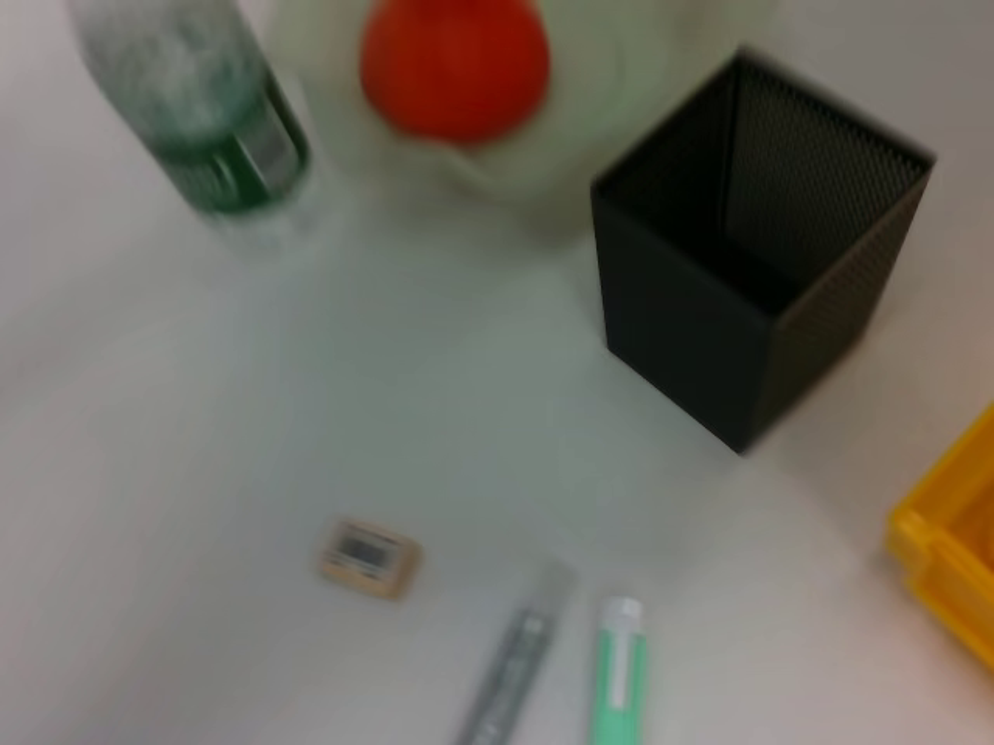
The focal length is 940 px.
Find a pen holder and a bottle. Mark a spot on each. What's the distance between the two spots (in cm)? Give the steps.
Pen holder: pixel (750, 225), depth ≈ 33.6 cm
Bottle: pixel (180, 69), depth ≈ 33.9 cm
Difference in the image plane ≈ 21.1 cm
Depth difference = 33.9 − 33.6 = 0.3 cm
Total distance = √(difference in the image plane² + depth difference²) = √(21.1² + 0.3²) = 21.1 cm
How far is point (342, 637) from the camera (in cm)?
33.5
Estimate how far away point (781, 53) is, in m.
0.424
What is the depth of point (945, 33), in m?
0.417
